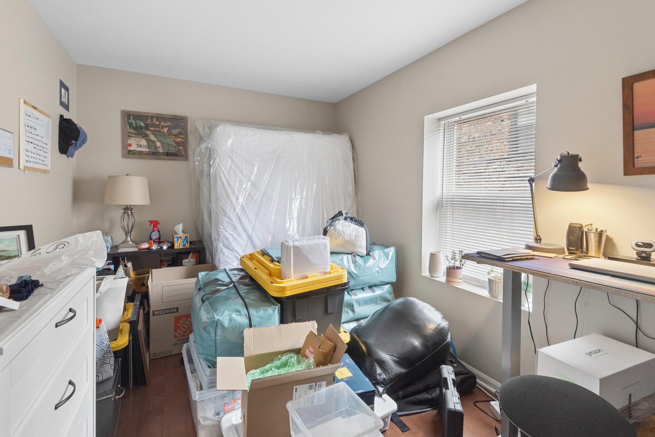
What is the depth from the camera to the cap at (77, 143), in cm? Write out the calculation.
Edge pixels: (80, 126), (70, 157)
True span across the line of sight ≈ 27.2 cm
Span in pixels = √((80 − 70)² + (157 − 126)²) = 33 px
Focal length ≈ 290 px
Distance = focal length × true span ÷ span in pixels = 290 × 27.2 ÷ 33 = 239.0 cm
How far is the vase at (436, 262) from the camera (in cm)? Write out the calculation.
Edge pixels: (436, 250), (436, 277)
True span across the line of sight ≈ 21.7 cm
Span in pixels = 277 − 250 = 27 px
Distance = focal length × true span ÷ span in pixels = 290 × 21.7 ÷ 27 = 233.1 cm
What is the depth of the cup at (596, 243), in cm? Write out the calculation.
Edge pixels: (595, 230), (595, 256)
True span across the line of sight ≈ 11.7 cm
Span in pixels = 256 − 230 = 26 px
Distance = focal length × true span ÷ span in pixels = 290 × 11.7 ÷ 26 = 130.5 cm
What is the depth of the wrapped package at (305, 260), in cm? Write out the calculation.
Edge pixels: (281, 257), (329, 257)
True span across the line of sight ≈ 32.3 cm
Span in pixels = 329 − 281 = 48 px
Distance = focal length × true span ÷ span in pixels = 290 × 32.3 ÷ 48 = 195.1 cm
